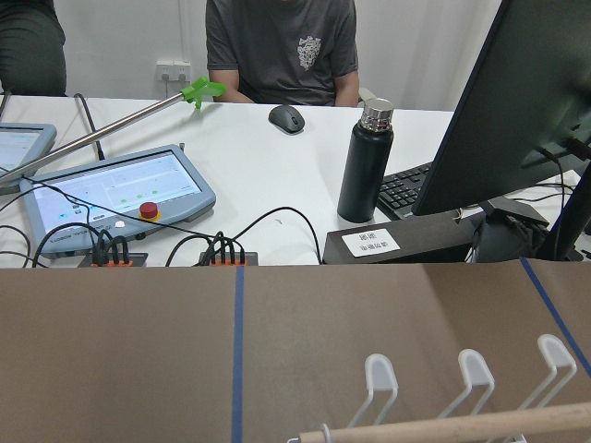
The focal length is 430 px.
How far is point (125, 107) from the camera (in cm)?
101.6
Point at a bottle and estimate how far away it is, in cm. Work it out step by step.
Position in the image: (372, 136)
Endpoints: (355, 221), (379, 99)
Span in pixels = √((379 − 355)² + (221 − 99)²) = 124 px
Actual span ≈ 21.0 cm
Distance = focal length × actual span ÷ span in pixels = 430 × 21.0 ÷ 124 = 72.8 cm
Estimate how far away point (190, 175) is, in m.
0.787
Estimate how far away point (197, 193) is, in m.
0.752
